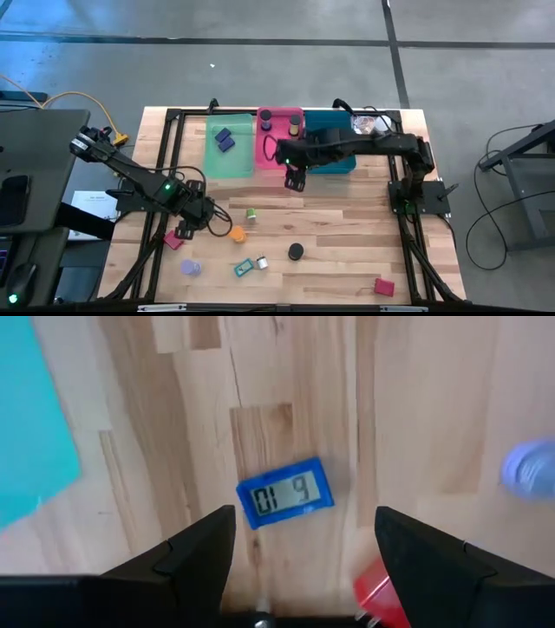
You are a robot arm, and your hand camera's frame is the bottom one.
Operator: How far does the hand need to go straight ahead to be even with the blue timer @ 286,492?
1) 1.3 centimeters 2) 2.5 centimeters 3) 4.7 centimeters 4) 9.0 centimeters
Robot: 4) 9.0 centimeters
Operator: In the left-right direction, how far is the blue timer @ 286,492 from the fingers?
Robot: 0.5 centimeters to the left
